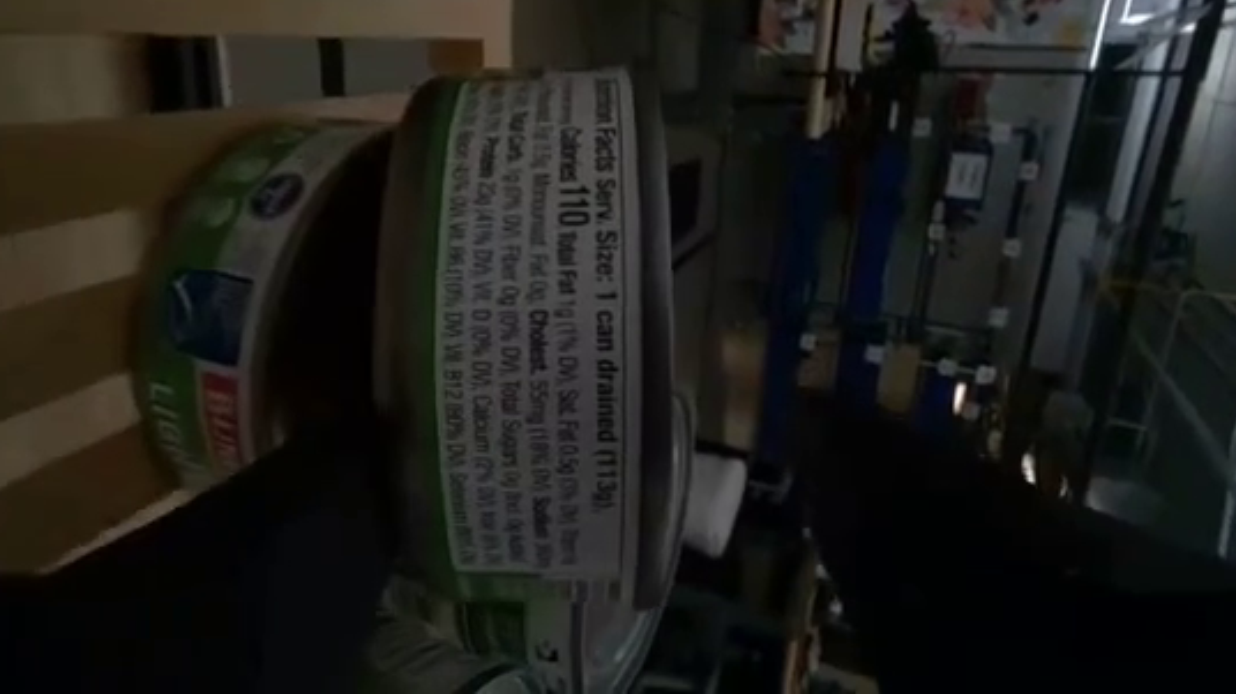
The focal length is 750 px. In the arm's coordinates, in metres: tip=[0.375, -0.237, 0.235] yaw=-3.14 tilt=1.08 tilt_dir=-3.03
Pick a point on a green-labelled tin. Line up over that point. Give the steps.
Green-labelled tin: at (259, 291)
Going straight down, the gripper lands at: (373, 361)
Gap right in the picture ~ -0.015 m
Gap up in the picture ~ 0.016 m
Picture right, in the arm's axes = (cos(yaw), sin(yaw)) = (cos(-3.14), sin(-3.14)) = (-1.000, -0.002)
Picture up, in the arm's axes = (-sin(yaw), cos(yaw)) = (0.002, -1.000)
Move = gap right * picture right + gap up * picture up = -0.015 * (-1.000, -0.002) + 0.016 * (0.002, -1.000) = (0.015, -0.016) m
New position = tip + move = (0.375, -0.237) + (0.015, -0.016) = (0.390, -0.253) m
Distance to move = sqrt(0.015**2 + (-0.016)**2) = 0.022 m
Lined up to begin with (within 0.02 m)? 0.022 >= 0.02, so no
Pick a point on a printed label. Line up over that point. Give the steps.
Printed label: at (536, 323)
Going straight down, the gripper lands at: (373, 361)
Gap right in the picture ~ -0.017 m (measured in the arm's xy plane; from this camera angle, the point appears right of the landing spot)
Gap up in the picture ~ 0.018 m
Picture right, in the arm's axes = (cos(yaw), sin(yaw)) = (cos(-3.14), sin(-3.14)) = (-1.000, -0.002)
Picture up, in the arm's axes = (-sin(yaw), cos(yaw)) = (0.002, -1.000)
Move = gap right * picture right + gap up * picture up = -0.017 * (-1.000, -0.002) + 0.018 * (0.002, -1.000) = (0.017, -0.018) m
New position = tip + move = (0.375, -0.237) + (0.017, -0.018) = (0.392, -0.255) m
Distance to move = sqrt(0.017**2 + (-0.018)**2) = 0.025 m
Lined up to begin with (within 0.02 m)? 0.025 >= 0.02, so no
